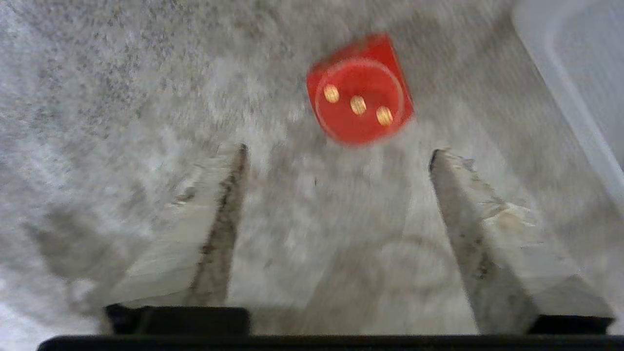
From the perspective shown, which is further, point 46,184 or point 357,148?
point 46,184

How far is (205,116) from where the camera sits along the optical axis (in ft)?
0.787

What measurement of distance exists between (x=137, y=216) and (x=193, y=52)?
0.607ft

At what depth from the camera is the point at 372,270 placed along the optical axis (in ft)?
0.958

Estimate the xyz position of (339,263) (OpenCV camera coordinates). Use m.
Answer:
(0.025, 0.082, 0.295)

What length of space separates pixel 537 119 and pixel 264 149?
0.187 meters

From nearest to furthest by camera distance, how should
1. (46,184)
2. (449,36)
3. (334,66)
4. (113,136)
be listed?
(334,66)
(449,36)
(113,136)
(46,184)

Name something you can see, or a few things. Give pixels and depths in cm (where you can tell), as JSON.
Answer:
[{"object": "carpet", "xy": [122, 97], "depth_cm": 24.5}, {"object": "clear box", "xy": [575, 73]}, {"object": "red die", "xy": [359, 89], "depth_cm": 15.5}]

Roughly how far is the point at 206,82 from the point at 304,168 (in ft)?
0.315

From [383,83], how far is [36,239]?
0.440 metres

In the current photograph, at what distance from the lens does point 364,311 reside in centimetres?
32.6

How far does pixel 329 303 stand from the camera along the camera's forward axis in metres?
0.329

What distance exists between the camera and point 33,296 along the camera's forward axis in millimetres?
447

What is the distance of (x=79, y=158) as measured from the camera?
288 millimetres

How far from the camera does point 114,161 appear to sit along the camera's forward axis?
28.1cm

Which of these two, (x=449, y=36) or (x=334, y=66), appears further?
(x=449, y=36)

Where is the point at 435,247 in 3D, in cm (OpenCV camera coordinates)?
(10.4, 6.1, 26.5)

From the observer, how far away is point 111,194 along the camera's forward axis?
0.304 meters
